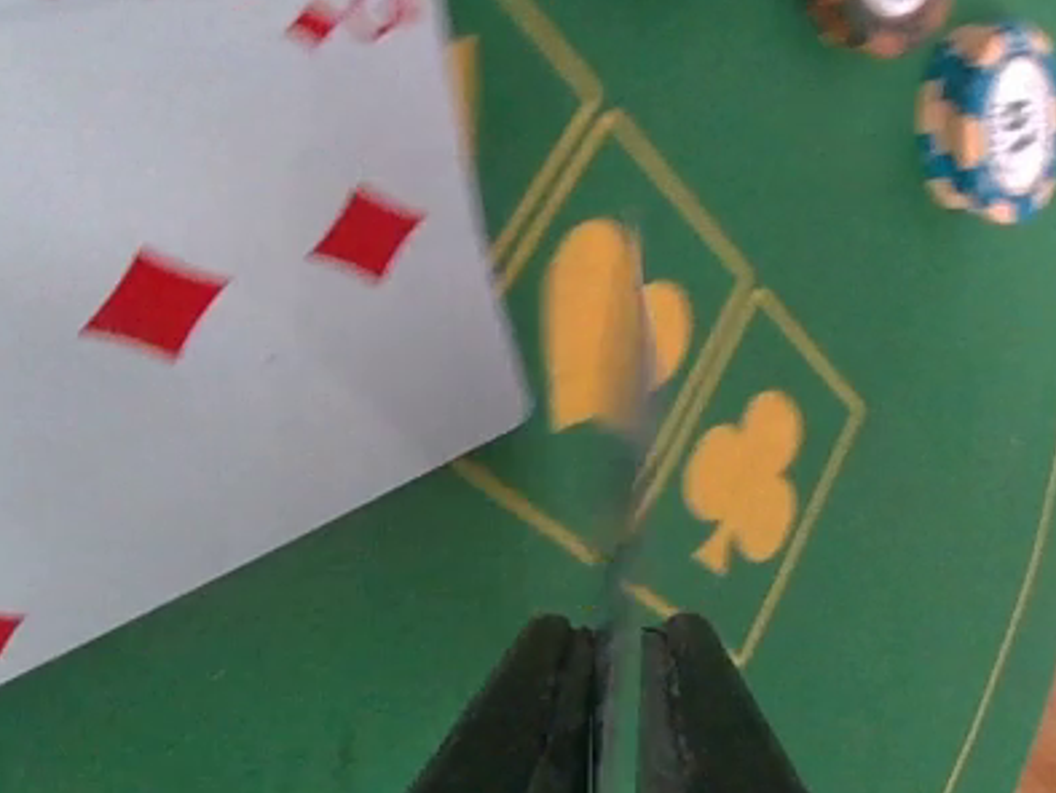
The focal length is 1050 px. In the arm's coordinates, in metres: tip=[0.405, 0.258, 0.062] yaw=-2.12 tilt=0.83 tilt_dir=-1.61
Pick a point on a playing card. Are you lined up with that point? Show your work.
Playing card: pixel (127, 293)
Spot straight below the gripper: (356, 547)
Offset right in the picture ≈ -0.028 m
Offset up in the picture ≈ 0.034 m
Picture right, in the arm's axes = (cos(yaw), sin(yaw)) = (cos(-2.12), sin(-2.12)) = (-0.522, -0.853)
Picture up, in the arm's axes = (-sin(yaw), cos(yaw)) = (0.853, -0.522)
Move = offset right * picture right + offset up * picture up = -0.028 * (-0.522, -0.853) + 0.034 * (0.853, -0.522) = (0.044, 0.006) m
Target = tip + move = (0.405, 0.258) + (0.044, 0.006) = (0.449, 0.264) m
Distance to move = sqrt(0.044^2 + 0.006^2) = 0.044 m
Lined up (within 0.02 m)? 0.044 >= 0.02, so no
